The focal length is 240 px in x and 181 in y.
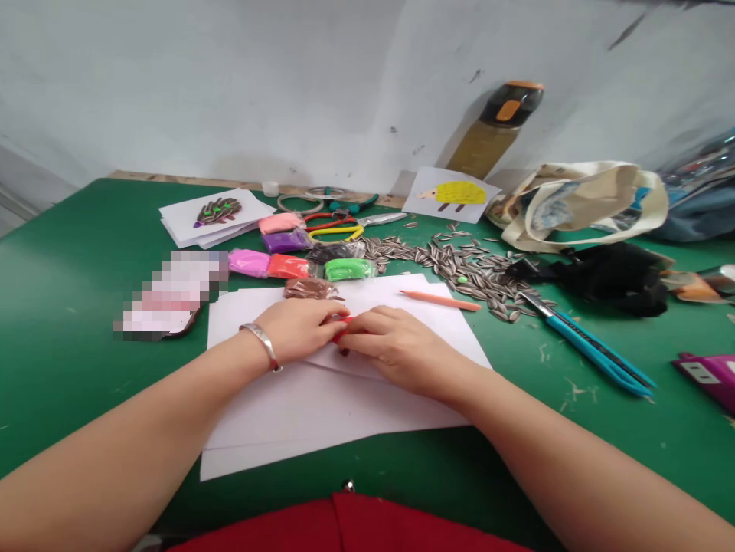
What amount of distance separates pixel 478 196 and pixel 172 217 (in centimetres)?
52.5

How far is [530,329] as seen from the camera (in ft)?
1.146

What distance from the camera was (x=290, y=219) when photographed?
1.287 feet

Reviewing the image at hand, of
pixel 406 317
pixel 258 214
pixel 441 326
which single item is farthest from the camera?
pixel 258 214

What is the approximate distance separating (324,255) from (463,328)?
0.753 feet

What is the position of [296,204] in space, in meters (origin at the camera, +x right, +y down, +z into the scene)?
(-0.143, -0.193, 0.462)

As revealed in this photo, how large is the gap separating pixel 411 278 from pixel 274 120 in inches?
16.30

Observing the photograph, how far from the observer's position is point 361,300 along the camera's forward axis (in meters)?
0.324

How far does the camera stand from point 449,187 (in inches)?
18.14

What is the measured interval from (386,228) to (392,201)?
0.410 ft

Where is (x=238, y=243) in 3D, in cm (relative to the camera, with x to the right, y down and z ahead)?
(-20.6, -6.9, 35.1)

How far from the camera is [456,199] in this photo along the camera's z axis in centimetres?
47.2

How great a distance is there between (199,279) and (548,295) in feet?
1.659

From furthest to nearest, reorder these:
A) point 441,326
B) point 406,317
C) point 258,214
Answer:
point 258,214
point 441,326
point 406,317

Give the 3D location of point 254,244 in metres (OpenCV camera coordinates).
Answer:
(-0.180, -0.066, 0.357)

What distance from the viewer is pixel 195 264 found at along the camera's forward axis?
0.286 m

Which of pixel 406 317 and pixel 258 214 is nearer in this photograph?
pixel 406 317

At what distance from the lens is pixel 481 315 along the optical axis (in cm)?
35.0

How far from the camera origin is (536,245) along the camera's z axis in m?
0.455

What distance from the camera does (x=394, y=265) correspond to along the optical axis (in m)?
0.385

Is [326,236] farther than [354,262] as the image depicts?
Yes

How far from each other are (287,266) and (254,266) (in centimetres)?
4.5
